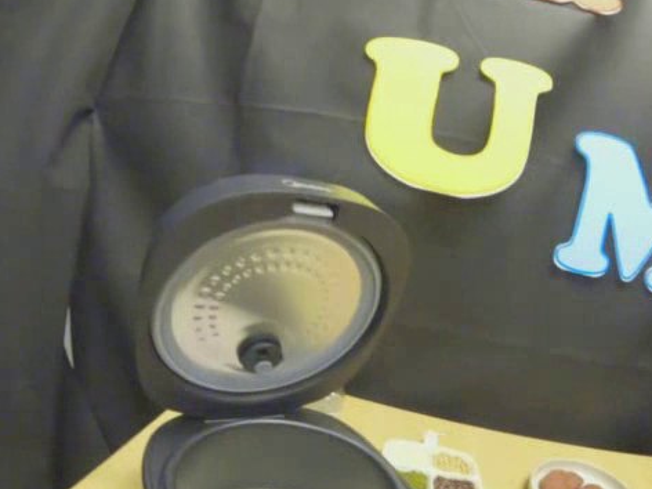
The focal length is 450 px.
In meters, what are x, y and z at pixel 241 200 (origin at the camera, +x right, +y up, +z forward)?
(-0.060, 0.036, 0.311)

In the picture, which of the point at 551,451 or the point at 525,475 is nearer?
the point at 525,475

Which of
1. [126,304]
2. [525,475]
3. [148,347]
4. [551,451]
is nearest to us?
[148,347]

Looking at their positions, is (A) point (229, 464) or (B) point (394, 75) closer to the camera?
(A) point (229, 464)

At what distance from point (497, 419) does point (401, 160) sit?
630 mm

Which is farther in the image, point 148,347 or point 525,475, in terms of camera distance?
point 525,475

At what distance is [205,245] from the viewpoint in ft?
1.08

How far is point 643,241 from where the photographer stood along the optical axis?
0.73m

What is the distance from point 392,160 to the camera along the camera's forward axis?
2.618ft

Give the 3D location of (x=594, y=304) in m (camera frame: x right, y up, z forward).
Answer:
(0.540, -0.117, 0.760)

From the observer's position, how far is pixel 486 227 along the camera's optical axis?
0.78 metres

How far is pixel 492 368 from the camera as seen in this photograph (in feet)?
2.65

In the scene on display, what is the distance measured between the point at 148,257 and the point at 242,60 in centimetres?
67.9

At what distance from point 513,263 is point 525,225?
0.275 ft

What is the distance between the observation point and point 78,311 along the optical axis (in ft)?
3.04

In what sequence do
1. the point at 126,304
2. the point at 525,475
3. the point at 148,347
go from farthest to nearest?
the point at 126,304
the point at 525,475
the point at 148,347

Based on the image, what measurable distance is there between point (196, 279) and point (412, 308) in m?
0.55

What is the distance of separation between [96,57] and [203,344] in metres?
0.81

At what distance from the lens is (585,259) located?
29.77 inches

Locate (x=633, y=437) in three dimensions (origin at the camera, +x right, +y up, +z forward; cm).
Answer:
(74.2, -48.0, 76.0)

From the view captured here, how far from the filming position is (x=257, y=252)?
36.1 cm

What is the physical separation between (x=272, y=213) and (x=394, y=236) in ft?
0.38

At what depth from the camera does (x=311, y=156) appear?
2.705ft
